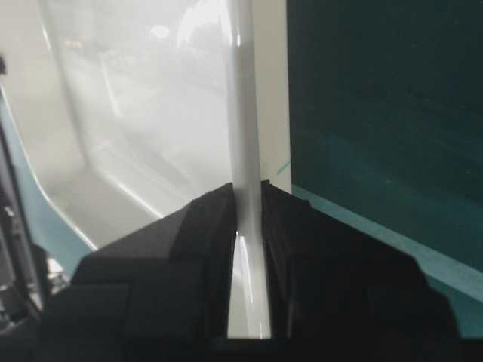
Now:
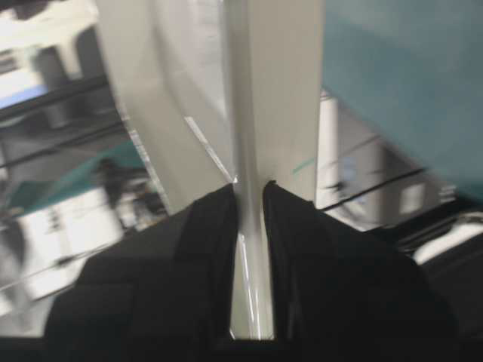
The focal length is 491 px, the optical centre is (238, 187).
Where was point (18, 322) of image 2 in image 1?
out of view
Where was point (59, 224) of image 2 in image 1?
out of view
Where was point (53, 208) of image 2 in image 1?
out of view
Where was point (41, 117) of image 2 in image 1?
out of view
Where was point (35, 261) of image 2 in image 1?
out of view
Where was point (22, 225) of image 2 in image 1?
out of view
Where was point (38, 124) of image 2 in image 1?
out of view
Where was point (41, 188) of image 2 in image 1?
out of view
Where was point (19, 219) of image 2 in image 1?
out of view
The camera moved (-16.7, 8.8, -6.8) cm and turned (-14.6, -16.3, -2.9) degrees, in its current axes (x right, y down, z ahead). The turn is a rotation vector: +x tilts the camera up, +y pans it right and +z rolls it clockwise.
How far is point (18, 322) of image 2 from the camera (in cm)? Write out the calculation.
Match in image 1: out of view, so can't triangulate
Depth by eye ≈ 320.0 cm
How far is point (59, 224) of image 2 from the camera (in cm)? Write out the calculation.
Match in image 1: out of view, so can't triangulate
Depth by eye ≈ 335.5 cm
